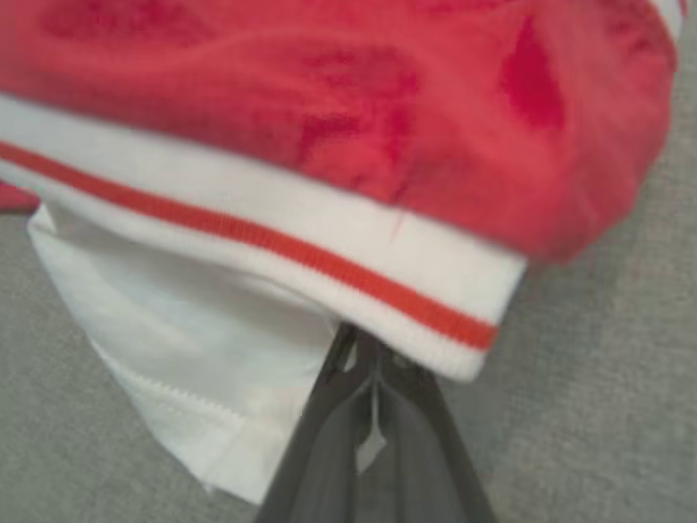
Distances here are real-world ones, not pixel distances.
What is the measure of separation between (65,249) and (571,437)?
131mm

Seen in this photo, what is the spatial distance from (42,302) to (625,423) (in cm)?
17.3

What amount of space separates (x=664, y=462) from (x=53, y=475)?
14.8cm

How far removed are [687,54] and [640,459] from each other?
0.113m

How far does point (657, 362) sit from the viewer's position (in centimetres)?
8.5

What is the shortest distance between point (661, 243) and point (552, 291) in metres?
0.026

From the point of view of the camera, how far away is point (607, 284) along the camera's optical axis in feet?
0.312

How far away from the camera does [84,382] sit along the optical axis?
0.128 m

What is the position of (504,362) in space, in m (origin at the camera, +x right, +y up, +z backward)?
(0.034, -0.022, -0.094)

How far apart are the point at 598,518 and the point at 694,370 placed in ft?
0.113

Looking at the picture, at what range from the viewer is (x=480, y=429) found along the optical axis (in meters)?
0.089

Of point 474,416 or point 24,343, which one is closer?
point 474,416

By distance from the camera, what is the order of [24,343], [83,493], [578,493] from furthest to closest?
[24,343], [83,493], [578,493]

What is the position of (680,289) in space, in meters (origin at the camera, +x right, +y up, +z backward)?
(0.070, -0.006, -0.090)

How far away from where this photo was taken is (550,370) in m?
0.090

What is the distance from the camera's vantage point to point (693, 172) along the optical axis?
102mm

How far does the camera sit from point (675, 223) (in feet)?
0.319

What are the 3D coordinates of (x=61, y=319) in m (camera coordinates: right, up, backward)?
(-0.093, -0.019, -0.142)

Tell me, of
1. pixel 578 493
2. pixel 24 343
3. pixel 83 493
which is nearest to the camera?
pixel 578 493

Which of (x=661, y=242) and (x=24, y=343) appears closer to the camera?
(x=661, y=242)

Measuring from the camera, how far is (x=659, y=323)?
0.289 ft

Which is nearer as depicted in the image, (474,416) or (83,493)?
(474,416)

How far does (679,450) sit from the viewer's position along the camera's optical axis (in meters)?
0.078
